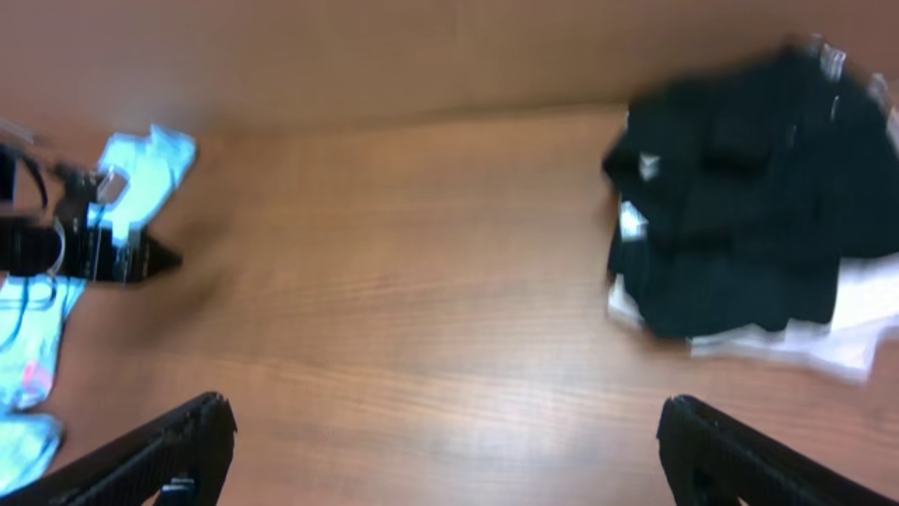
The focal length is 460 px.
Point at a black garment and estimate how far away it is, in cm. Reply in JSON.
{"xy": [766, 198], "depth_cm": 39.0}
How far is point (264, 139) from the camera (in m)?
0.753
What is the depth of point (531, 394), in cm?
50.4
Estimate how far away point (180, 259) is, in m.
0.565
